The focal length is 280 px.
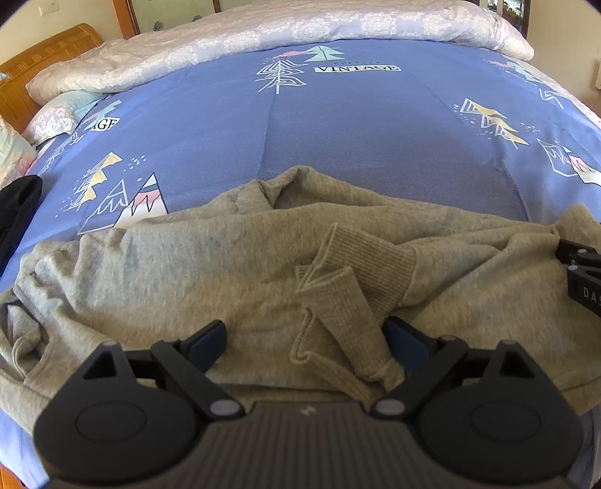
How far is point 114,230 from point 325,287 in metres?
0.189

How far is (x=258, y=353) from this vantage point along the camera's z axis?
145 millimetres

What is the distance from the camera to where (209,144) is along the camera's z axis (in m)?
0.309

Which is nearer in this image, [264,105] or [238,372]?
[238,372]

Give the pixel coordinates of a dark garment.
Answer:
[16, 203]

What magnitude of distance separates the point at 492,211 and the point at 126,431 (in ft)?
0.868

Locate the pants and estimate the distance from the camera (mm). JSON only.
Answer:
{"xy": [210, 263], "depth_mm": 170}

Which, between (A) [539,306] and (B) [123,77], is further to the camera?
(B) [123,77]

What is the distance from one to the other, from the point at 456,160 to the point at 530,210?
0.092m

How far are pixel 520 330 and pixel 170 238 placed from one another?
0.730ft

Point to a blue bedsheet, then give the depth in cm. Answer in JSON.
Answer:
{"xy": [357, 135], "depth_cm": 28.4}

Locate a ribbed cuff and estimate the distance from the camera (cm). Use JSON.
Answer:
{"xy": [360, 263], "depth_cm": 13.5}

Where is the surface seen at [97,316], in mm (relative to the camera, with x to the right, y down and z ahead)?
(-150, 41, 157)

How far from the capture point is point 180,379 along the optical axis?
70mm

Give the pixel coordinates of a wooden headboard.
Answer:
(41, 56)

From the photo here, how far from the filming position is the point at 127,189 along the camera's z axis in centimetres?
28.3

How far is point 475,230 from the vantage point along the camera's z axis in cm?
16.6

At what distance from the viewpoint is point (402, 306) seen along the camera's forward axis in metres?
0.138

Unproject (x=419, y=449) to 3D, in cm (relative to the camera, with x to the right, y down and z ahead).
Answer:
(2.3, 3.9, 4.4)

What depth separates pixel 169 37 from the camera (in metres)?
0.798

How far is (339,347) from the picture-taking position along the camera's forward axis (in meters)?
0.133

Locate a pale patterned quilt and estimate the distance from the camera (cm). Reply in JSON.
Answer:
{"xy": [300, 26], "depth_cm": 55.4}

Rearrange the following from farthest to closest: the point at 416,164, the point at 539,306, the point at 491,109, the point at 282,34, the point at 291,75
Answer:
the point at 282,34, the point at 291,75, the point at 491,109, the point at 416,164, the point at 539,306
